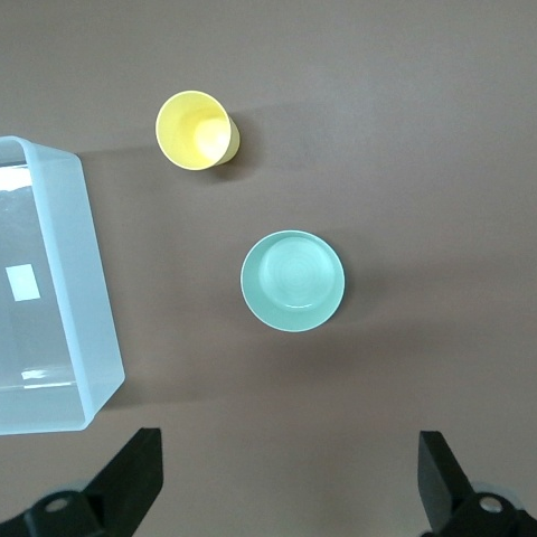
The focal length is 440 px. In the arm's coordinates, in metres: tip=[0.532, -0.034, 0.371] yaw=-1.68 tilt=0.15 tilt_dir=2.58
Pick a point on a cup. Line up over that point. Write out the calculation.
Cup: at (198, 137)
Going straight down, the gripper lands at: (332, 255)
Offset right in the picture ≈ -0.157 m
Offset up in the picture ≈ 0.143 m
Picture right, in the arm's axes = (cos(yaw), sin(yaw)) = (cos(-1.68), sin(-1.68)) = (-0.109, -0.994)
Picture up, in the arm's axes = (-sin(yaw), cos(yaw)) = (0.994, -0.109)
Move = offset right * picture right + offset up * picture up = -0.157 * (-0.109, -0.994) + 0.143 * (0.994, -0.109) = (0.159, 0.140) m
New position = tip + move = (0.532, -0.034) + (0.159, 0.140) = (0.691, 0.106) m
Length of the move = sqrt(0.159^2 + 0.140^2) = 0.212 m
Already lined up (within 0.02 m)? 0.212 >= 0.02, so no
